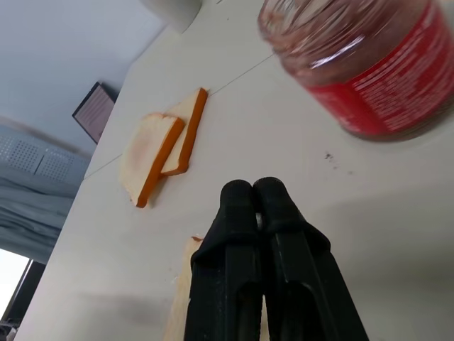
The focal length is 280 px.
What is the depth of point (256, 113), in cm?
24.2
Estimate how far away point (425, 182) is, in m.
0.120
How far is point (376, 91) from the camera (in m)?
0.114
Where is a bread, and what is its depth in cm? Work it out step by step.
Location: (149, 149)
Opposite edges: (128, 192), (165, 115)
Size in pixels = sqrt((165 - 128)^2 + (192 - 115)^2) = 85 px
Real size: about 10.4 cm
Distance from the camera = focal length * real size / size in pixels = 280 * 10.4 / 85 = 34.3 cm
